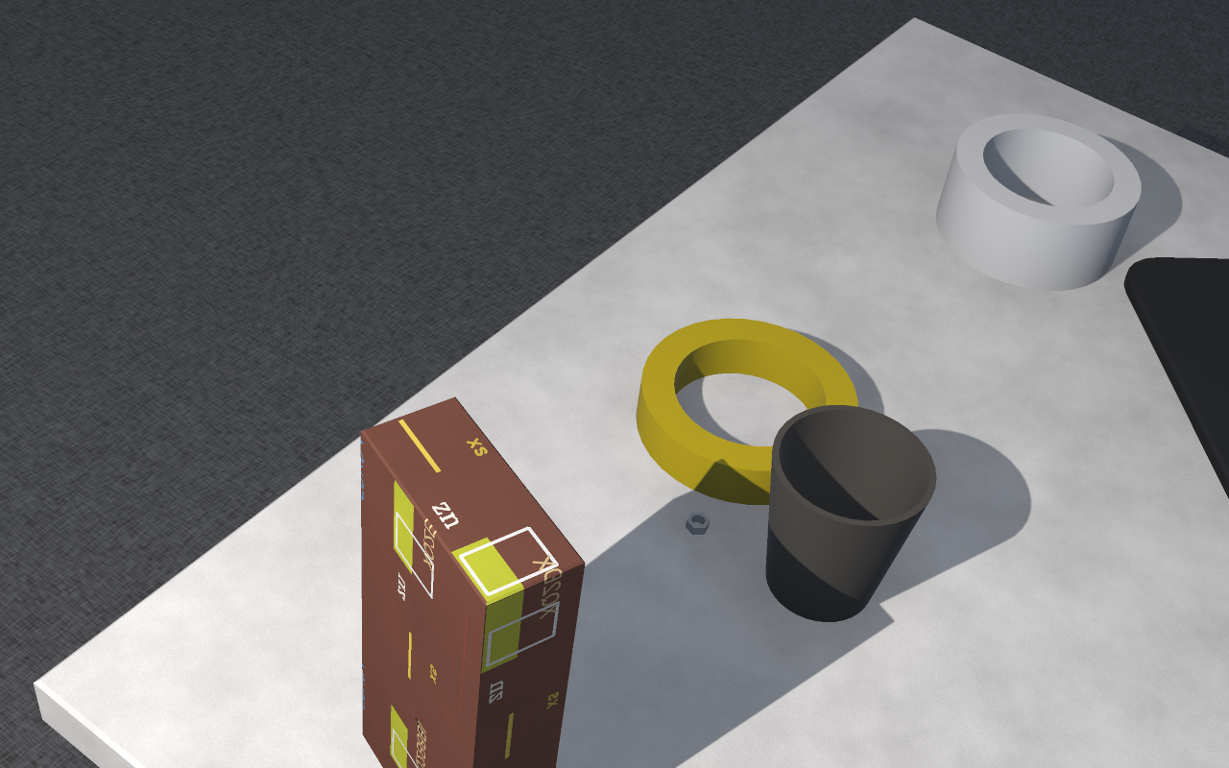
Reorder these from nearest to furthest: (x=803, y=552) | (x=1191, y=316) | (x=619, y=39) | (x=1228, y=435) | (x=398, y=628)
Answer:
(x=398, y=628)
(x=803, y=552)
(x=1228, y=435)
(x=1191, y=316)
(x=619, y=39)

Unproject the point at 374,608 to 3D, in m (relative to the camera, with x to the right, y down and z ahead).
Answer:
(-0.087, 0.081, 0.575)

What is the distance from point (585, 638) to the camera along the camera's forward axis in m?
0.694

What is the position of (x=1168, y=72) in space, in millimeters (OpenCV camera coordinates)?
(965, -542, 2758)

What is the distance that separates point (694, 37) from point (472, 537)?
2276 mm

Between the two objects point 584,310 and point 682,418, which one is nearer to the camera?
point 682,418

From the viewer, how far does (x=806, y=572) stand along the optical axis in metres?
0.689

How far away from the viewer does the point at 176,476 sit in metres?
1.850

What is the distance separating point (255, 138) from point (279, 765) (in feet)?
5.993

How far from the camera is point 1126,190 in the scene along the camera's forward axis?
0.903 meters

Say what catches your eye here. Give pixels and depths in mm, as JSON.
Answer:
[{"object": "nut", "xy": [700, 519], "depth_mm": 748}]

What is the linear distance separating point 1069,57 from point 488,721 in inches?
97.71

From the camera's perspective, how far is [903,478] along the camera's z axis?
702mm

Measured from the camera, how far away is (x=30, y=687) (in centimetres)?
162.3

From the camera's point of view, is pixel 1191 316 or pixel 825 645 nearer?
pixel 825 645

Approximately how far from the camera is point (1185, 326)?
0.880 m

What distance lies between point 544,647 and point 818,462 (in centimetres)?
24.0

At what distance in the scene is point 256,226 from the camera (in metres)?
2.195
